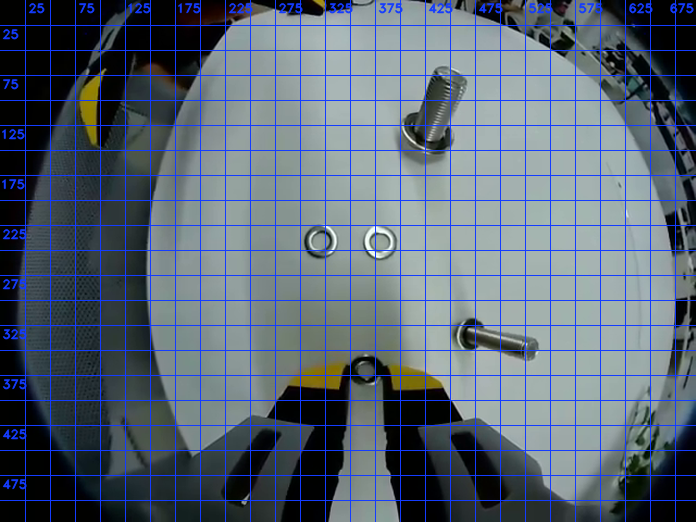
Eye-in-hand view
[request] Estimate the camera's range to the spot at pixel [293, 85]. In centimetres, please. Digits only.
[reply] 15.3
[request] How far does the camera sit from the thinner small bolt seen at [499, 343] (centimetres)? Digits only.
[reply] 8.7
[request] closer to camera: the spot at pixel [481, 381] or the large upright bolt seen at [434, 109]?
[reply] large upright bolt seen at [434, 109]
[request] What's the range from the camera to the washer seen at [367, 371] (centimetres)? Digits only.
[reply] 12.0
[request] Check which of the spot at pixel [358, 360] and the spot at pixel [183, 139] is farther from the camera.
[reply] spot at pixel [183, 139]
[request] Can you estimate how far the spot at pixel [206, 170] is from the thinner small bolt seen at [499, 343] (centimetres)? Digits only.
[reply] 21.9
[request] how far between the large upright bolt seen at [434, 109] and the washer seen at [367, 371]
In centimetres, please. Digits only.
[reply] 15.0
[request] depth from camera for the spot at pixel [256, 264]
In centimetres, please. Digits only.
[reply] 13.0
